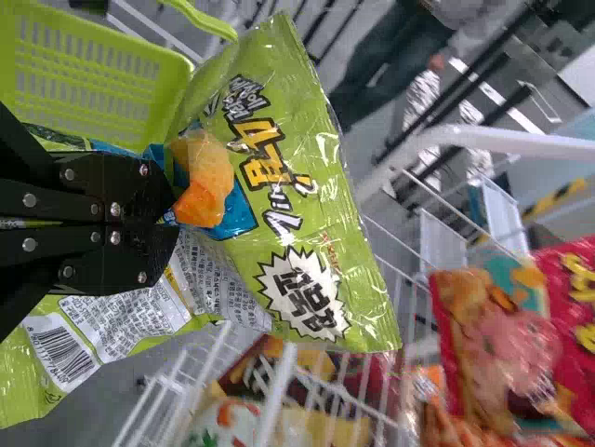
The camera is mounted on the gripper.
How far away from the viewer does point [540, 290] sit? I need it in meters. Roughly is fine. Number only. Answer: 0.34
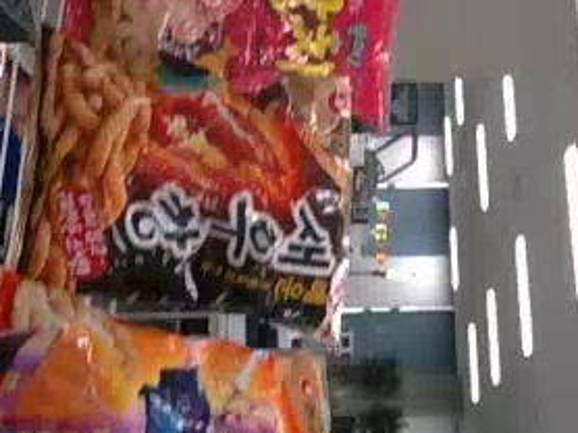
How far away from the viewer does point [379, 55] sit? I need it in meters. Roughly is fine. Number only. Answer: 0.59
